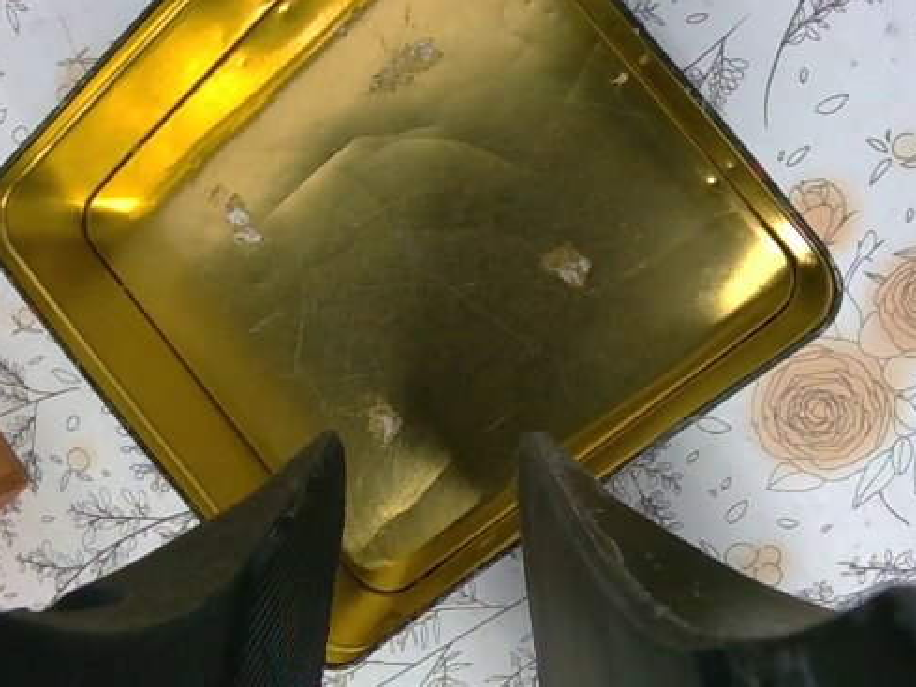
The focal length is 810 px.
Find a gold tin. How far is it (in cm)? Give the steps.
Location: (386, 216)
Edges: (136, 436), (640, 30)
Span in pixels = √((640 − 136)² + (436 − 30)²) = 647 px
Real span ≈ 18.1 cm
Distance = focal length × real span / span in pixels = 810 × 18.1 / 647 = 22.7 cm
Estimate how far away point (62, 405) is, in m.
0.29
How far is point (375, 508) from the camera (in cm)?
26.5
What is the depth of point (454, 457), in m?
0.26
